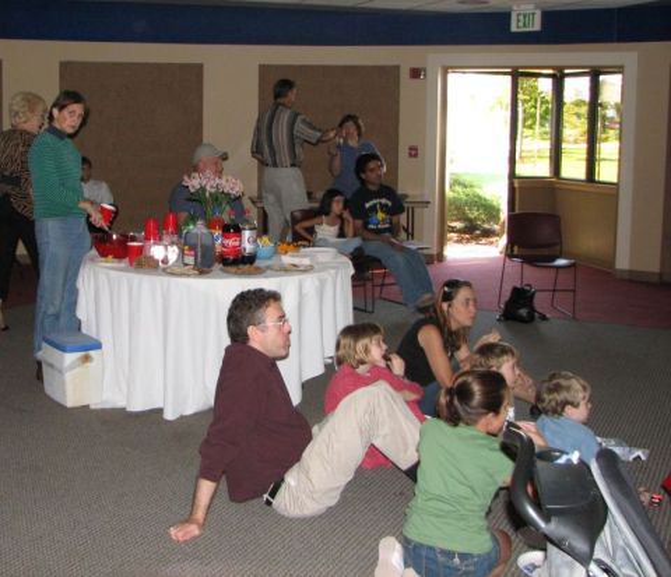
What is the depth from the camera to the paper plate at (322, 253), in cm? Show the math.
Opposite edges: (300, 254), (340, 254)
True size across the view ≈ 23.4 cm
Size in the image = 340 - 300 = 40 px
Focal length ≈ 1000 px
Distance = focal length · true size / size in the image = 1000 · 23.4 / 40 = 585.0 cm
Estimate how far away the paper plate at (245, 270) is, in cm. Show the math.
Opposite edges: (221, 270), (265, 269)
True size across the view ≈ 21.7 cm
Size in the image = √((265 - 221)² + (270 - 269)²) = 44 px
Distance = focal length · true size / size in the image = 1000 · 21.7 / 44 = 493.2 cm
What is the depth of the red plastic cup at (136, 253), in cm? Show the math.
Opposite edges: (133, 240), (133, 266)
True size across the view ≈ 13.5 cm
Size in the image = 266 - 240 = 26 px
Distance = focal length · true size / size in the image = 1000 · 13.5 / 26 = 519.2 cm
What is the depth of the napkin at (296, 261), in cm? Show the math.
Opposite edges: (280, 260), (311, 261)
True size across the view ≈ 16.4 cm
Size in the image = √((311 - 280)² + (261 - 260)²) = 31 px
Distance = focal length · true size / size in the image = 1000 · 16.4 / 31 = 529.0 cm
